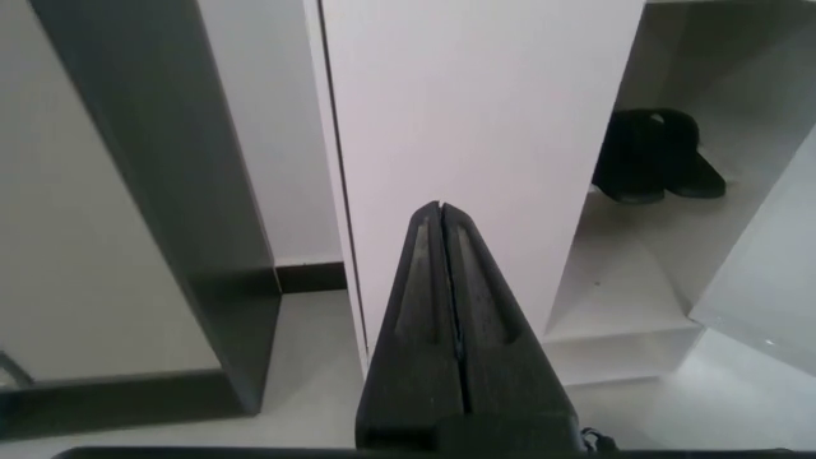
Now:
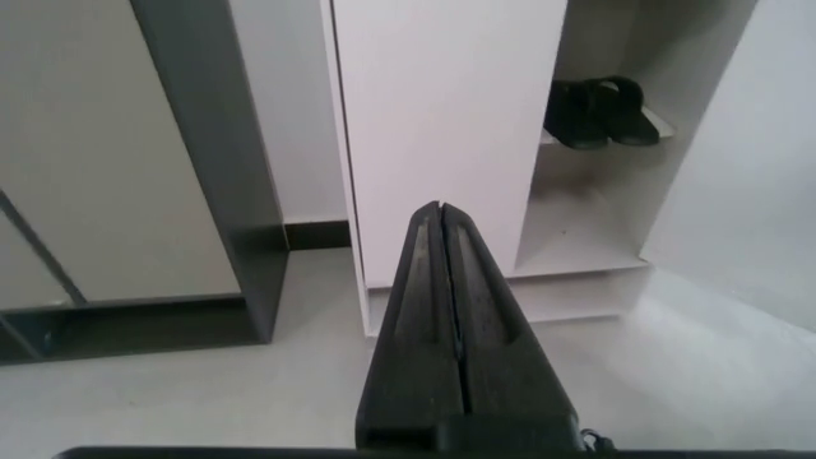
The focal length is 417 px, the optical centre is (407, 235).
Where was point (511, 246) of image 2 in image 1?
[543, 312]
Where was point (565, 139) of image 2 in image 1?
[609, 190]
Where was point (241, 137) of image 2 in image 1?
[222, 179]
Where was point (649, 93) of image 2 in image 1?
[704, 129]
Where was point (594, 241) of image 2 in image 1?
[634, 295]
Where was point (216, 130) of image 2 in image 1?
[187, 181]
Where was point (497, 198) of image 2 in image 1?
[530, 262]
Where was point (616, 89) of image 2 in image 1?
[662, 123]
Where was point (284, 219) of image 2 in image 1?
[275, 261]
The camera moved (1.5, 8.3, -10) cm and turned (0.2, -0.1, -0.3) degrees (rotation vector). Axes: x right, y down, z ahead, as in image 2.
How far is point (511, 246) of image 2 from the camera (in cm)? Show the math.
Same point in image 1: (543, 312)
Lens distortion: small
Corrected for the turn = (543, 312) rotated by (-0.2, 0.1, 0.3) degrees = (543, 314)
Disparity in y = 314 - 246 = 68 px
Pixels from centre = 314 - 235 = 79 px
Depth = (focal length * move down - pixels from centre * move ahead) / disparity = (417 * 8.3 - 79 * (-10)) / 68 = (3461.1 - (-790)) / 68 = 4251.1 / 68 = 62.5 cm
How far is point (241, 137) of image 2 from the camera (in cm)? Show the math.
Same point in image 1: (222, 179)
Lens distortion: small
Corrected for the turn = (222, 179) rotated by (-0.2, 0.1, 0.3) degrees = (223, 180)
Disparity in y = 180 - 137 = 43 px
Pixels from centre = 180 - 235 = -55 px
Depth = (focal length * move down - pixels from centre * move ahead) / disparity = (417 * 8.3 - (-55) * (-10)) / 43 = (3461.1 - 550) / 43 = 2911.1 / 43 = 67.7 cm
